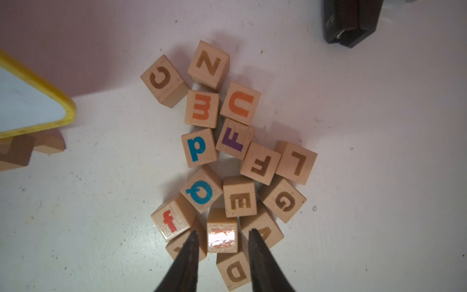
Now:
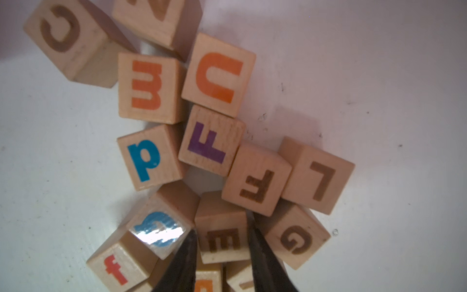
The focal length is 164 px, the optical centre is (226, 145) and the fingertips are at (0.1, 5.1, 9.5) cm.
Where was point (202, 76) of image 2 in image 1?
[232, 103]
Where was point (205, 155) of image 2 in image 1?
[231, 146]
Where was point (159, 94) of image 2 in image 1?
[208, 111]
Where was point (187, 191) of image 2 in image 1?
[215, 174]
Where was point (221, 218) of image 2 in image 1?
[239, 186]
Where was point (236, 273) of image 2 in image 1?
[247, 225]
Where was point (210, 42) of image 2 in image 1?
[237, 86]
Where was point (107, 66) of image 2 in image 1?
[176, 96]
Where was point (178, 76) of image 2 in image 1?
[218, 102]
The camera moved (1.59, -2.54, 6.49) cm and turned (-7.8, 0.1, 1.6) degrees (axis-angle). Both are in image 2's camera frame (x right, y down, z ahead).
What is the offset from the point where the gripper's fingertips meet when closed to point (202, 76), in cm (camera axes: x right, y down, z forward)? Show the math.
In image 1: (232, 103)
Lens distortion: small
Without the rotation = (232, 103) rotated by (7.8, -0.1, -1.6) degrees = (230, 78)
Shift in x = 230 − 202 = 28 px
Pixels from centre = 230 − 226 = 4 px
Depth = (focal length × move right − pixels from centre × move ahead) ÷ shift = (164 × 1.59 − 4 × 6.49) ÷ 28 = (260.76 − 25.96) ÷ 28 = 234.8 ÷ 28 = 8.4 cm
Right of the camera ≈ -1.2 cm
Down from the camera ≈ -3.3 cm
From the fingertips = (right, down, depth) − fingertips = (-1.2, -3.3, 8.4) − (0.1, 5.1, 9.5) = (-1.3, -8.4, -1.1) cm
If I closed now, would that point be between the fingertips? no
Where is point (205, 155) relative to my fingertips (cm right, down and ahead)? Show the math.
In image 1: (231, 146)
Lens distortion: small
Without the rotation = (231, 146) rotated by (7.8, -0.1, -1.6) degrees = (230, 123)
Shift in y = 123 − 155 = -32 px
Pixels from centre = 123 − 145 = -22 px
Depth = (focal length × move down − pixels from centre × move ahead) ÷ shift = (164 × (-2.54) − (-22) × 6.49) ÷ (-32) = (-416.56 − (-142.78)) ÷ (-32) = -273.78 ÷ (-32) = 8.6 cm
Right of the camera = (x − centre x) × depth ÷ focal length = (205 − 226) × 8.6 ÷ 164 = -1.1 cm
Down from the camera = (y − centre y) × depth ÷ focal length = (155 − 145) × 8.6 ÷ 164 = 0.5 cm
From the fingertips = (right, down, depth) − fingertips = (-1.1, 0.5, 8.6) − (0.1, 5.1, 9.5) = (-1.2, -4.6, -0.9) cm
If I closed now, would that point be between the fingertips? no
